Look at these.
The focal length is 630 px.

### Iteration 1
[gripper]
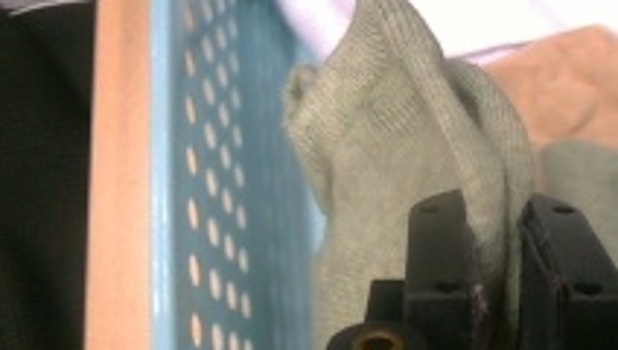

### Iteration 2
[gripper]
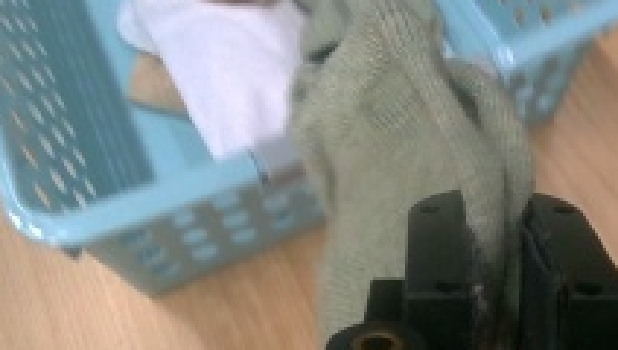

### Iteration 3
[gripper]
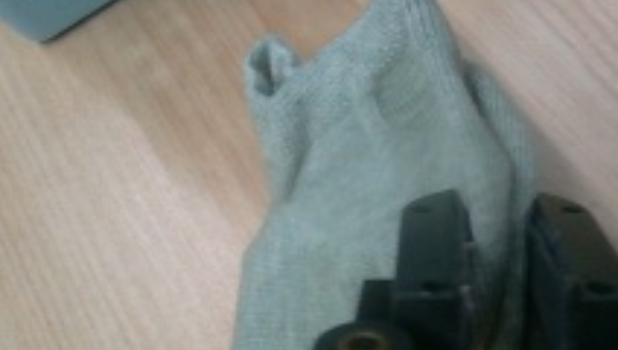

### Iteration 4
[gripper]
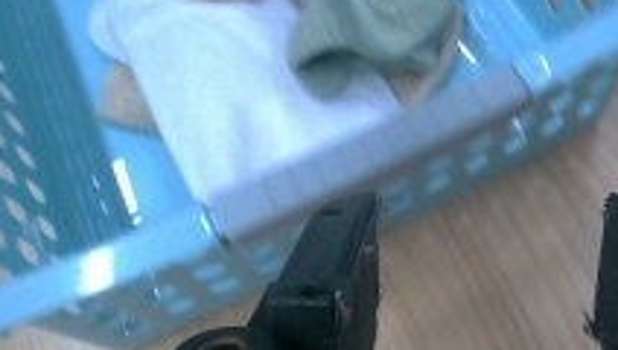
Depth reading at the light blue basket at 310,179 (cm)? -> The camera is 14.5 cm from the light blue basket at 310,179.
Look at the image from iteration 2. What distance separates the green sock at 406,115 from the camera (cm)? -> About 11.2 cm.
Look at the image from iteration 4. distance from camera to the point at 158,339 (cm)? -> Roughly 21.8 cm from the viewpoint.
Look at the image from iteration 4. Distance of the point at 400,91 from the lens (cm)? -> 23.4 cm, roughly.
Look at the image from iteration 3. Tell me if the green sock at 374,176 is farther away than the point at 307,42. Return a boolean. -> false
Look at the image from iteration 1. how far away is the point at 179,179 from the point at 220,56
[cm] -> Straight line: 7.1 cm.
